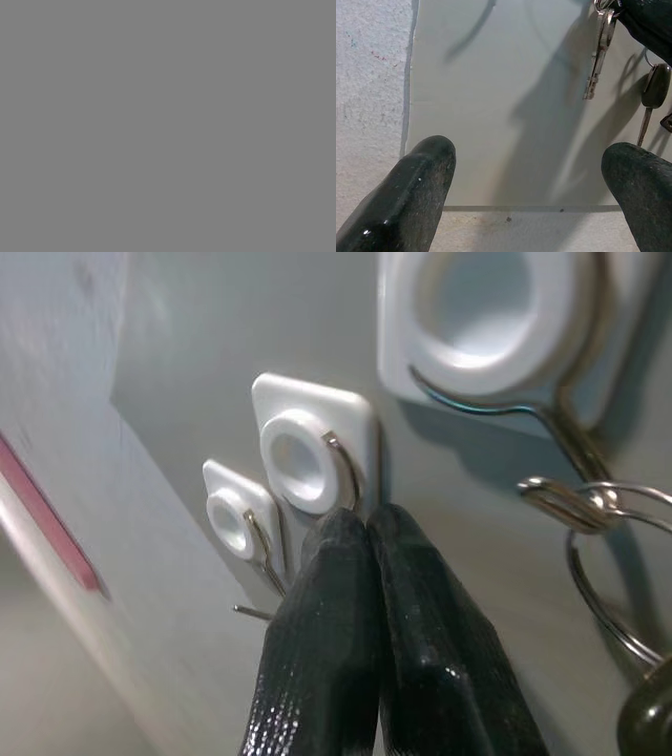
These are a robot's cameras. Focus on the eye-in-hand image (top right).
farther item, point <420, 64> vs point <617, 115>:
Point <617, 115>
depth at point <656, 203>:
6.7 cm
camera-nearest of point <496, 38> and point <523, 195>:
Point <496, 38>
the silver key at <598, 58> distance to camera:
15.7 cm
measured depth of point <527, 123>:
18.3 cm
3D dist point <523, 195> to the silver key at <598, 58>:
12.6 cm
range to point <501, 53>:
16.1 cm
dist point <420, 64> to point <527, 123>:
8.4 cm
